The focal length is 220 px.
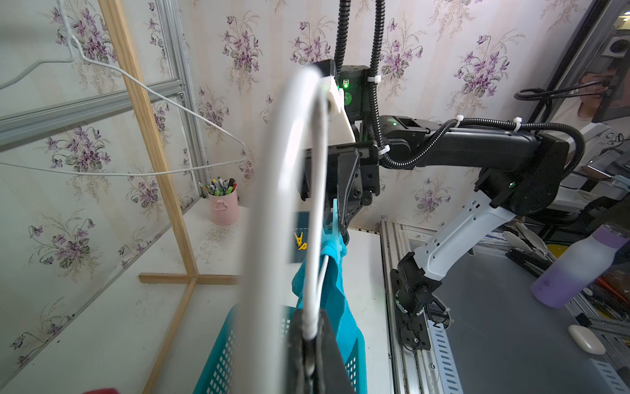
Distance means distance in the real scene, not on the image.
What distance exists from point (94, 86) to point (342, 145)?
0.620 m

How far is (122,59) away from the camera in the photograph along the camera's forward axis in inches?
12.87

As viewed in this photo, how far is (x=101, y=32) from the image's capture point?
19.59 inches

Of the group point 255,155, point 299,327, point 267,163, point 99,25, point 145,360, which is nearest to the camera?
point 267,163

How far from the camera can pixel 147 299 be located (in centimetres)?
54.3

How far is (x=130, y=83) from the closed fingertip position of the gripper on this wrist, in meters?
0.432

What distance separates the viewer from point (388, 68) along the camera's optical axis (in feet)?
2.006

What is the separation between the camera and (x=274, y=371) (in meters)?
0.063

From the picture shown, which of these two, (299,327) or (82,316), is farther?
(82,316)

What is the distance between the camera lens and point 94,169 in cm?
52.9

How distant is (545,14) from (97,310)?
120.3cm

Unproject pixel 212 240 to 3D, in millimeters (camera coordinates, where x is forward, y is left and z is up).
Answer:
(711, 319, -138)

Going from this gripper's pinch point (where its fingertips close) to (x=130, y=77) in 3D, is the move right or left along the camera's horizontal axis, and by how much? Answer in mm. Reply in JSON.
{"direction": "left", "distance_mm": 277}

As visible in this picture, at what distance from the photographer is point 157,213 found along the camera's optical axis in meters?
0.732

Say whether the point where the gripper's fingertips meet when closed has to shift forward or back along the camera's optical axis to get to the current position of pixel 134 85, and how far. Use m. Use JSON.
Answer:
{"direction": "forward", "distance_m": 0.251}

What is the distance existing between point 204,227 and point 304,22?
660 mm

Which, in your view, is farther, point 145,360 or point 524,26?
point 524,26

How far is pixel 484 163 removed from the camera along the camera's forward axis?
327 mm

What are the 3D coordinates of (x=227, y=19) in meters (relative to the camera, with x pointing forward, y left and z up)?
(0.625, 0.238, 0.464)

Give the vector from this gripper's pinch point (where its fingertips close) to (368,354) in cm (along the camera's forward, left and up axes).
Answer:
(39.5, -12.8, -28.2)

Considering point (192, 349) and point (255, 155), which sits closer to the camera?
point (192, 349)

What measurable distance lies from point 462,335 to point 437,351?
0.294ft

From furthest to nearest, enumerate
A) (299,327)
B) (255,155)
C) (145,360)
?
(255,155) → (145,360) → (299,327)

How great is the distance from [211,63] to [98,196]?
0.468 m

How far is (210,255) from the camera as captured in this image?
664 millimetres

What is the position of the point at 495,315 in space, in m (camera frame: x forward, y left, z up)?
(0.585, -0.490, -0.301)

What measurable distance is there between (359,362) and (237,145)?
718mm
